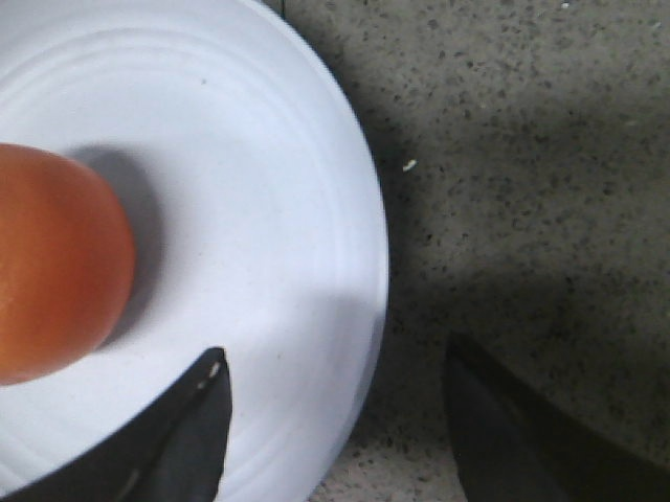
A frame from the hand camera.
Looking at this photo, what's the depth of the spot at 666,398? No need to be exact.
Around 0.16 metres.
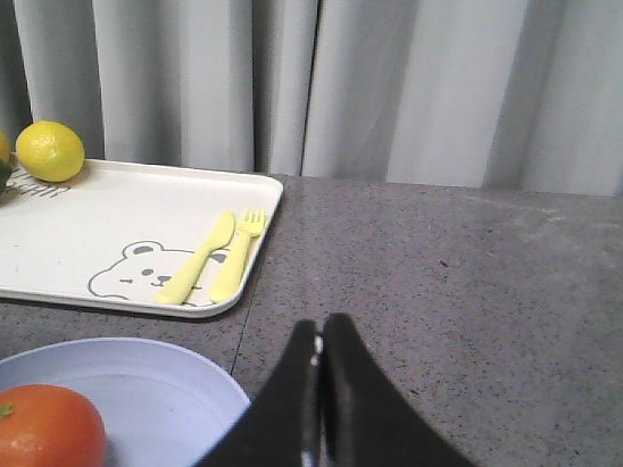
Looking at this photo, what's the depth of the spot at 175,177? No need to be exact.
Around 0.67 metres.
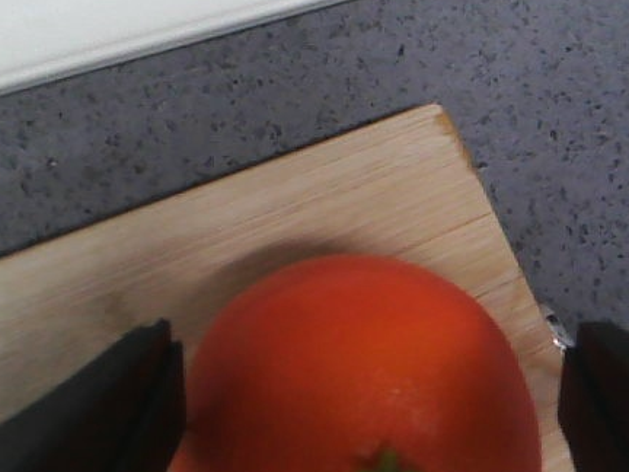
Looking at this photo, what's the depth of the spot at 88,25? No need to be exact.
Around 0.19 metres.
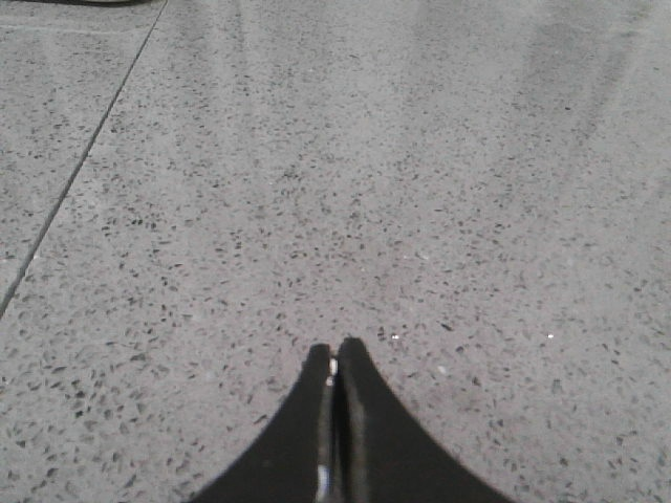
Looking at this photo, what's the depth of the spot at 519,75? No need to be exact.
Around 0.33 metres.
